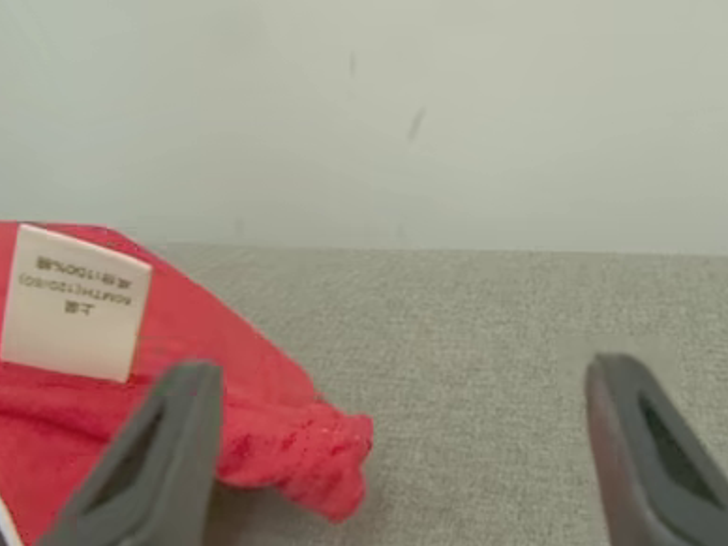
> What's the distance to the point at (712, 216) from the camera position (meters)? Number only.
0.50
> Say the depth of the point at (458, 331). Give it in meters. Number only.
0.32
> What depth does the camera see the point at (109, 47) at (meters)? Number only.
0.54
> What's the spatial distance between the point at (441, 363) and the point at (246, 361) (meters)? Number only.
0.07
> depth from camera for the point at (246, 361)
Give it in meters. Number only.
0.25
